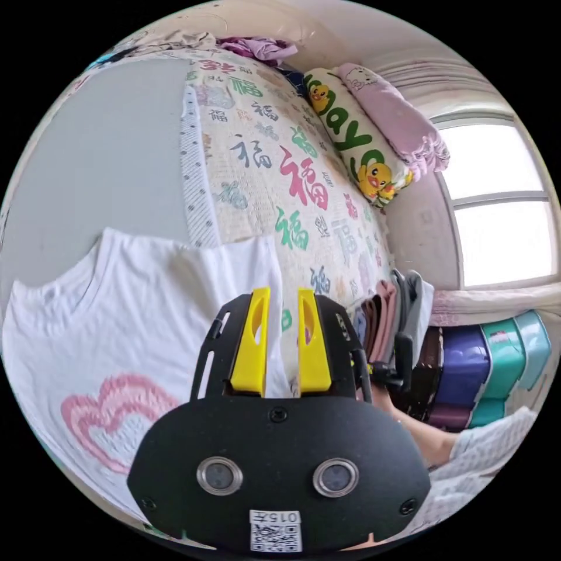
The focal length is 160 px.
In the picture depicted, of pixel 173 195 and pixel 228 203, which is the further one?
pixel 228 203

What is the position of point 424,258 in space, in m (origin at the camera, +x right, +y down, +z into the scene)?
(1.164, -0.222, 1.027)

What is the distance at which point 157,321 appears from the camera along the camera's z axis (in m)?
0.19

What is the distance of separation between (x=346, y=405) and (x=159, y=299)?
247 mm

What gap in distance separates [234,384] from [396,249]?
1.52 m

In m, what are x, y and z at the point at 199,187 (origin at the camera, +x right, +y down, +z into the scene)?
(-0.151, -0.178, 0.246)

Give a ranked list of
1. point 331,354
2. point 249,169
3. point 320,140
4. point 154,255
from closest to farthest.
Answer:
point 331,354 → point 154,255 → point 249,169 → point 320,140

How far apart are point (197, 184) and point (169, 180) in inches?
2.09

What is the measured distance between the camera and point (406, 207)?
1.01 meters

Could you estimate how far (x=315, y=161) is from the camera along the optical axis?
0.53 metres

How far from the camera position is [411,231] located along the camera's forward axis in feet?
3.43

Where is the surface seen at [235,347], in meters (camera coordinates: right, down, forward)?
(-0.023, 0.030, 0.075)

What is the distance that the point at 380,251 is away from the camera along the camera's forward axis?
3.024ft

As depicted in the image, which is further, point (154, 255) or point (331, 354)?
point (154, 255)

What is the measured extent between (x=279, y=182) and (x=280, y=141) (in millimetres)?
205

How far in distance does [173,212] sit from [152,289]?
12.6 cm

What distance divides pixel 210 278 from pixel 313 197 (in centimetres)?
40.7

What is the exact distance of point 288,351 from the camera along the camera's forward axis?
13.88 inches

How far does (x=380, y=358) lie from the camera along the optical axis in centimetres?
42.1

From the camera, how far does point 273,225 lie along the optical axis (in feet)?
1.16

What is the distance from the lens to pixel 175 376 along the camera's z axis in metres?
0.19

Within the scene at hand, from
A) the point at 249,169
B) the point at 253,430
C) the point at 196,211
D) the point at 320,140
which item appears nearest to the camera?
the point at 253,430

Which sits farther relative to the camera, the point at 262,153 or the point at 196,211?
the point at 262,153
